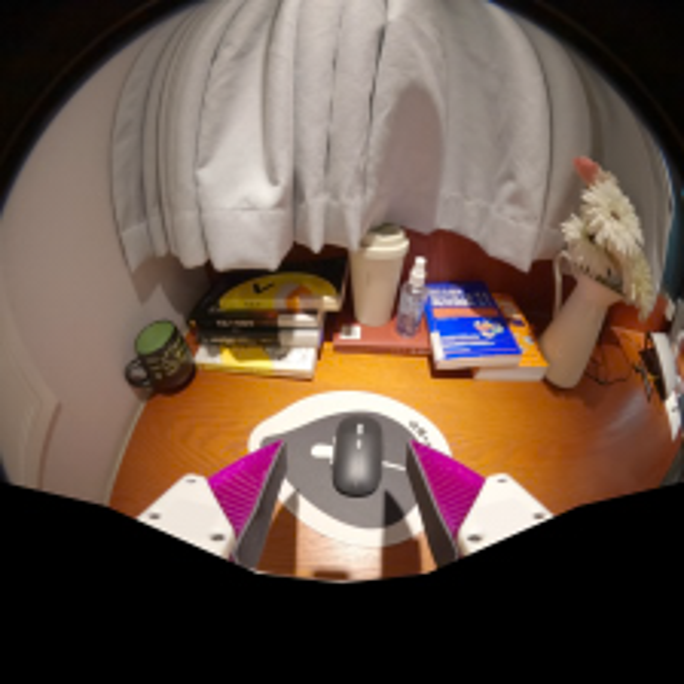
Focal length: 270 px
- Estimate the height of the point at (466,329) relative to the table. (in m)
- 0.052 meters
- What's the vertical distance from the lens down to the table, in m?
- 0.325 meters
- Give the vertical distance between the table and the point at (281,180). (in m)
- 0.286 meters
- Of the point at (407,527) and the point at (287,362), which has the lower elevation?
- the point at (407,527)
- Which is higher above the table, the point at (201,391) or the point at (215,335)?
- the point at (215,335)
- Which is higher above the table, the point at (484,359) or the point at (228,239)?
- the point at (228,239)
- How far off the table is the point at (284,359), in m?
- 0.026 meters
